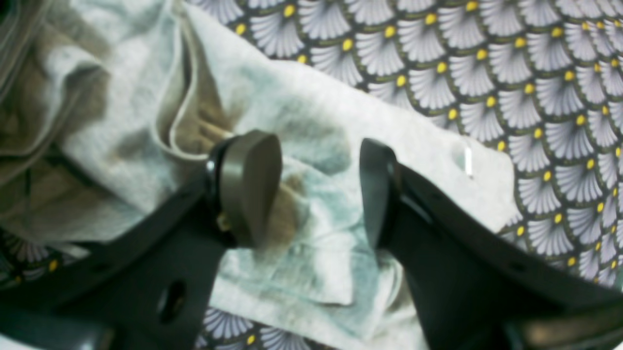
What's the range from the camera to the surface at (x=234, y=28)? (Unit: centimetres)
14.4 cm

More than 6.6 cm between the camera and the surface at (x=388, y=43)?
yep

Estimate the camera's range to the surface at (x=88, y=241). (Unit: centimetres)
13.5 cm

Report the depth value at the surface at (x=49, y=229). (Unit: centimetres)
13.2 cm

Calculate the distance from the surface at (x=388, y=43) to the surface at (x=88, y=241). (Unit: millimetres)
193 mm

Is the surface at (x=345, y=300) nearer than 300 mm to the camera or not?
yep

